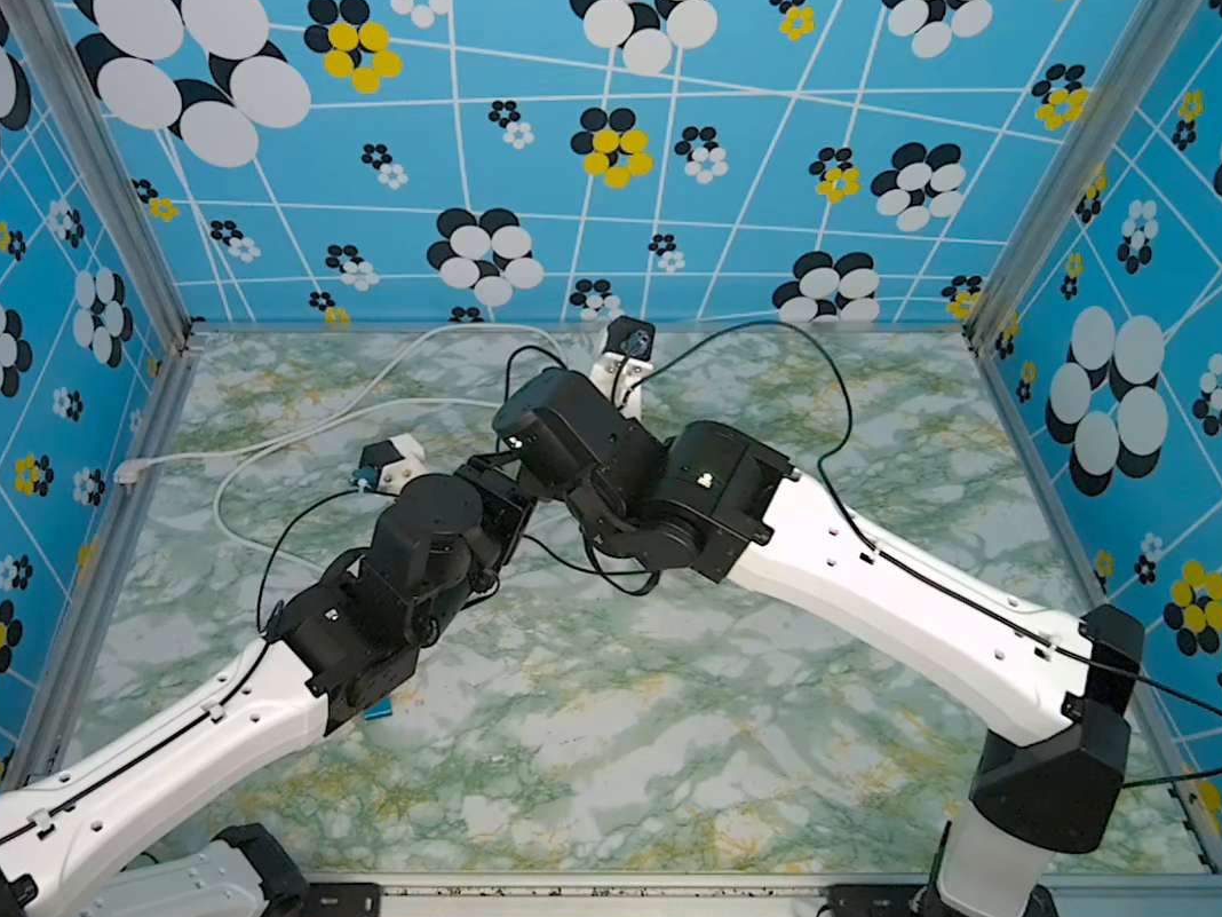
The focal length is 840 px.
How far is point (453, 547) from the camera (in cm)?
55.2
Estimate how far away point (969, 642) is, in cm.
43.8
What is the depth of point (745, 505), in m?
0.470
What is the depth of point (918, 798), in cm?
82.3
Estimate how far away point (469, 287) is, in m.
1.223
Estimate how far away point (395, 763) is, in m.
0.847
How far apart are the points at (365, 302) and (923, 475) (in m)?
0.798
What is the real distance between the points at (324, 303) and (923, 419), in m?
0.857
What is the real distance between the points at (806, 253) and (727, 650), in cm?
57.1
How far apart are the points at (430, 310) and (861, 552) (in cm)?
87.8
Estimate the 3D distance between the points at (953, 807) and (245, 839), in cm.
65.8
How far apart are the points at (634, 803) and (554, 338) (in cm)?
62.5
